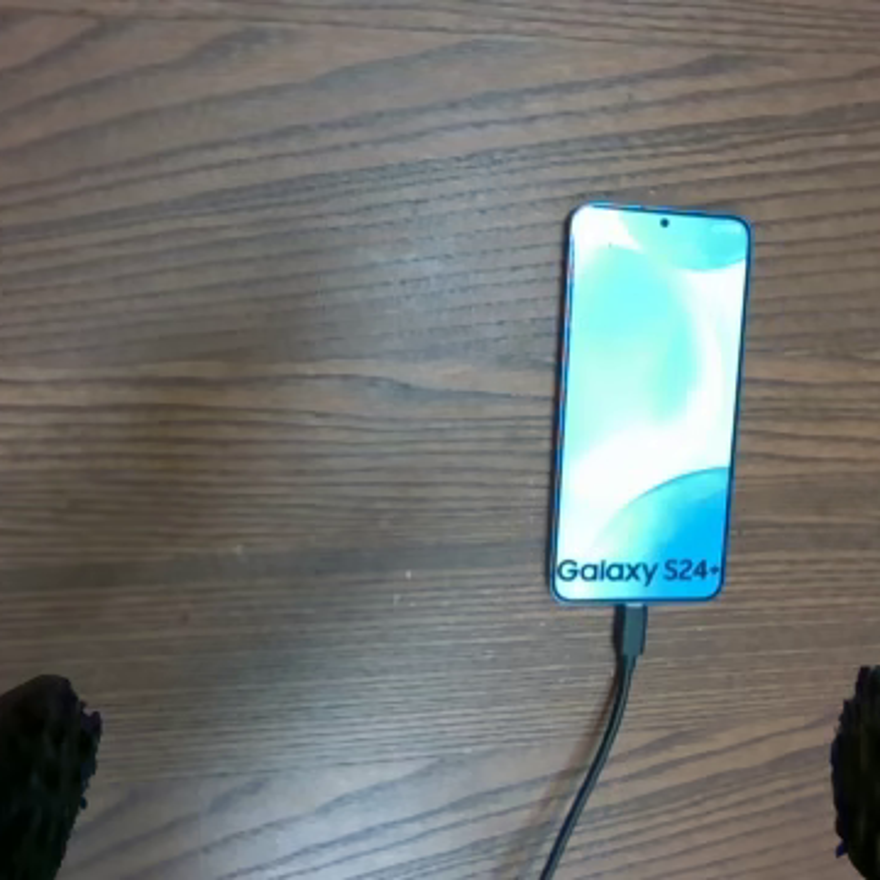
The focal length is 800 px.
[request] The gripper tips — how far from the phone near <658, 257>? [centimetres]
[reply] 25.1
